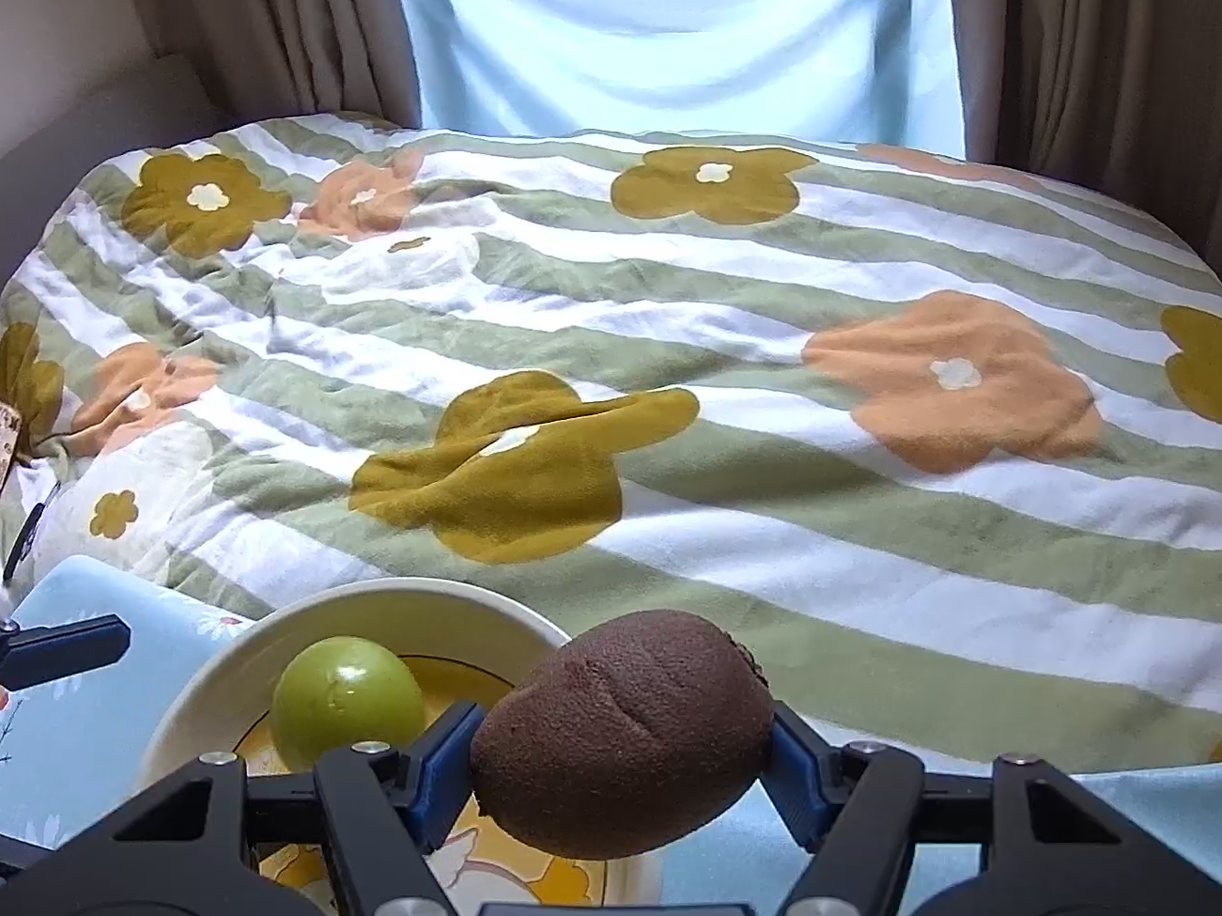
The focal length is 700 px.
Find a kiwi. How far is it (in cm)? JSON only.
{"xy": [634, 735], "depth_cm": 11.5}
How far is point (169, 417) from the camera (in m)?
0.74
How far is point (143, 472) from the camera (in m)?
0.67
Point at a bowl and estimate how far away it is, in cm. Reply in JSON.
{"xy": [467, 642], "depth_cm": 25.2}
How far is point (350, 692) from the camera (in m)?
0.21
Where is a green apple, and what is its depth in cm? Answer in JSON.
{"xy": [342, 692], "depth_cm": 20.6}
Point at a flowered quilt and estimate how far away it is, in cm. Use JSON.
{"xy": [947, 434], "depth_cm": 53.0}
